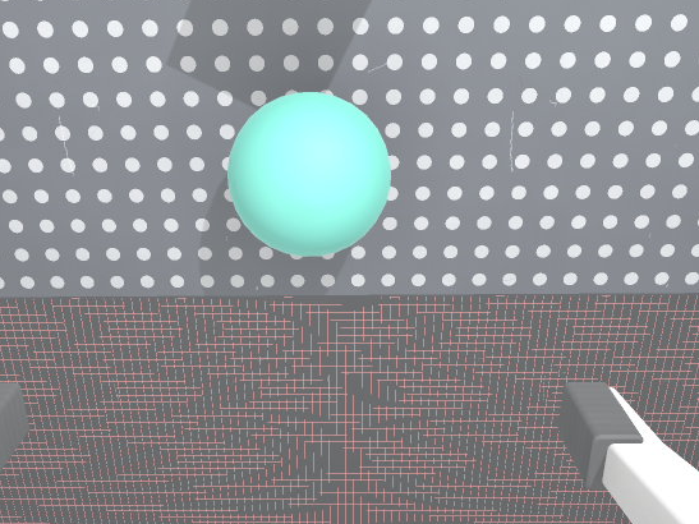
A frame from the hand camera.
| tool tip to the ball along axis | 3 inches. |
| side shift to align with pixel (676, 207) | Right by 6 inches. |
| TCP lateral offset to pixel (667, 289) | Right by 6 inches. |
| gripper-frame up/down to the ball | Up by 1 inch. |
| sensor-to-pixel (667, 289) distance | 11 inches. |
| pixel (314, 81) alignment move from the tool axis | Right by 0 inches / up by 2 inches. |
